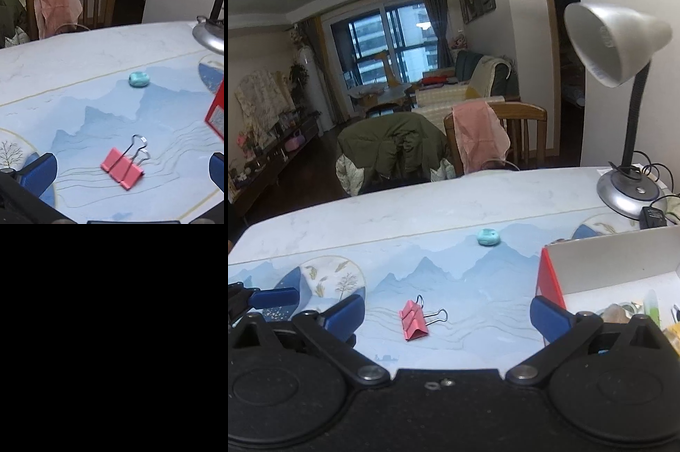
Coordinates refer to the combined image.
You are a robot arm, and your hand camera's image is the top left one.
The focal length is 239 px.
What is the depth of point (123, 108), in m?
0.396
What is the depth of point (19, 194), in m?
0.074
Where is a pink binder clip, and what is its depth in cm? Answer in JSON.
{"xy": [122, 172], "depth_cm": 28.9}
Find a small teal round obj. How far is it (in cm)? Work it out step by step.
Pixel: (139, 80)
Edges: (128, 79), (149, 79)
Apparent size = 149 − 128 = 21 px
Physical size ≈ 4.0 cm
Depth = focal length × physical size / apparent size = 239 × 4.0 / 21 = 45.5 cm
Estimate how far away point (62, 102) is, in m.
0.384
